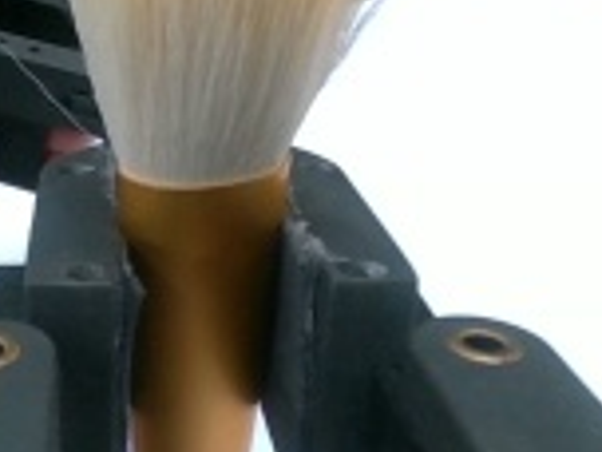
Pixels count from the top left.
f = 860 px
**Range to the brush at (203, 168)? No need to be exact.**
0.09 metres

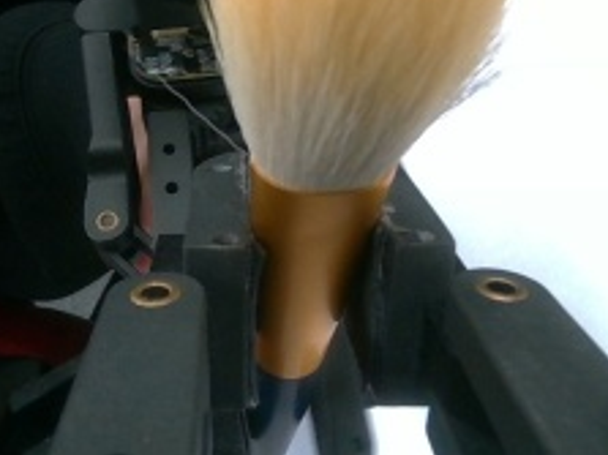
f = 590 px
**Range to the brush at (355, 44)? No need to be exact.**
0.07 metres

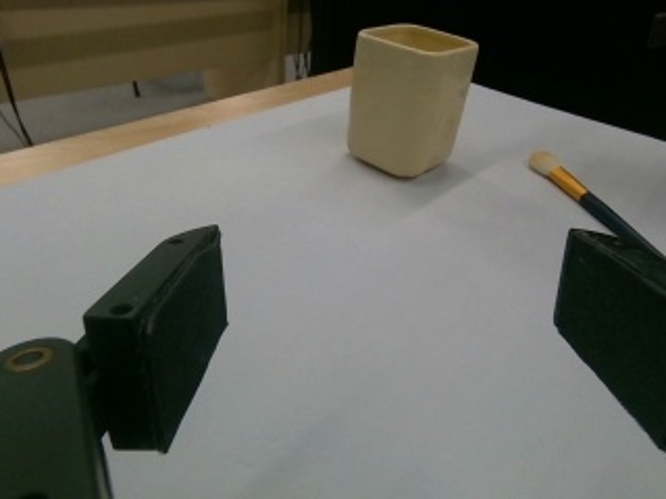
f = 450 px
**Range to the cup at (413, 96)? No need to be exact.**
0.36 metres

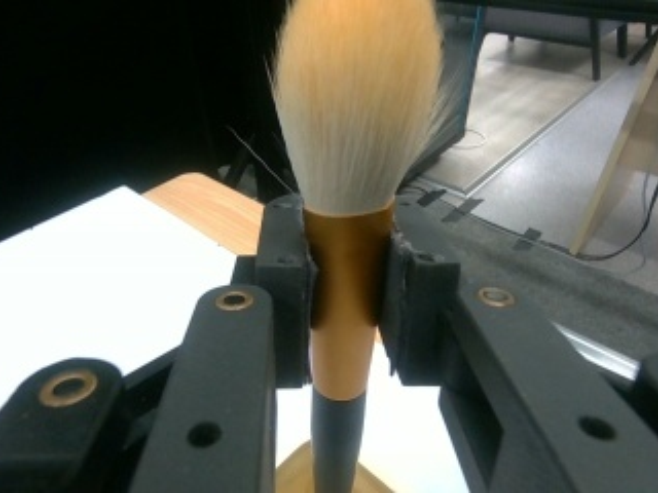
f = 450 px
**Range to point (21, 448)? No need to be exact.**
0.05 metres

